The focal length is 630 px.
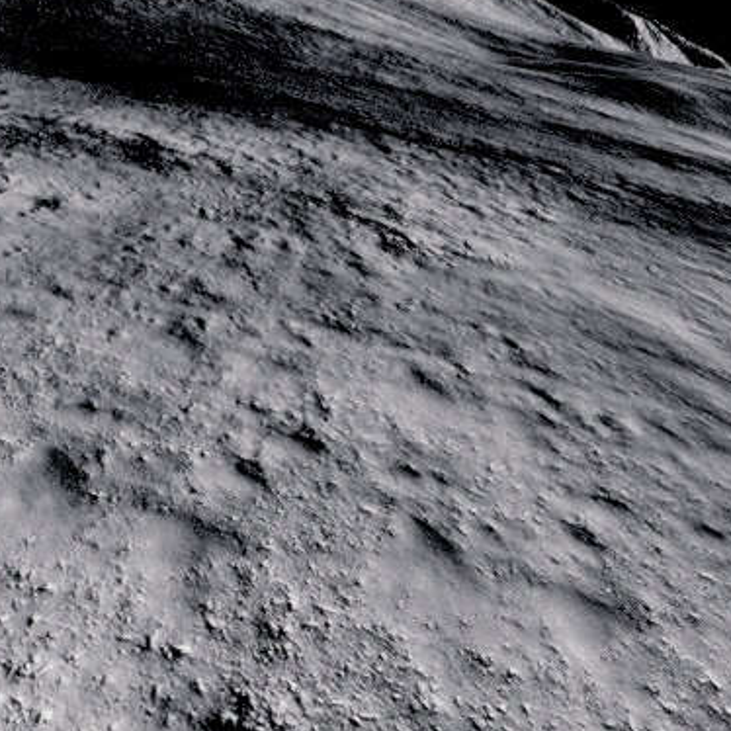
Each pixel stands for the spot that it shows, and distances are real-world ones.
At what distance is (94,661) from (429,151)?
3438 centimetres

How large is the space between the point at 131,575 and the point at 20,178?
1599 centimetres

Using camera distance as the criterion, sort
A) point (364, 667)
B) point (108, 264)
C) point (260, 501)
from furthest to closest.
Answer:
point (108, 264) → point (260, 501) → point (364, 667)

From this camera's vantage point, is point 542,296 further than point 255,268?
Yes

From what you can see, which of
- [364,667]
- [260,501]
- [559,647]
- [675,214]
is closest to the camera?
[364,667]

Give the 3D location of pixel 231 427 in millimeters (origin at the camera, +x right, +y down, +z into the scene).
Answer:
(-1738, 821, 8149)

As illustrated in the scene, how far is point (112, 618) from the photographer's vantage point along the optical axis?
202 inches

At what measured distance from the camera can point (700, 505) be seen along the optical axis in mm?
8663

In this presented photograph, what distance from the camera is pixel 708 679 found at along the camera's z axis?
5781mm

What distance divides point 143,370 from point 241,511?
3359 mm

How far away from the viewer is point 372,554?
21.2ft

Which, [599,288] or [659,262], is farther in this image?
[659,262]

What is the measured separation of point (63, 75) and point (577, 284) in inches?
1657

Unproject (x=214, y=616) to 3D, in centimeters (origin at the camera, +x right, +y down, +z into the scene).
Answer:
(-132, 220, 536)

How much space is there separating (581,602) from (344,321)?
7.32 meters

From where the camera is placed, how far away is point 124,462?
7.07 meters

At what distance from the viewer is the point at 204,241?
15.4 m

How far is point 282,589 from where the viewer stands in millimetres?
5783

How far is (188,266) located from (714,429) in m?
10.8

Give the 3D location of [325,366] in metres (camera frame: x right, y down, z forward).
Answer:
(-0.65, 0.04, 10.34)

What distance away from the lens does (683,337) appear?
15815 millimetres

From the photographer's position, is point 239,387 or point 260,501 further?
point 239,387

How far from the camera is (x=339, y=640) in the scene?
5.37 meters
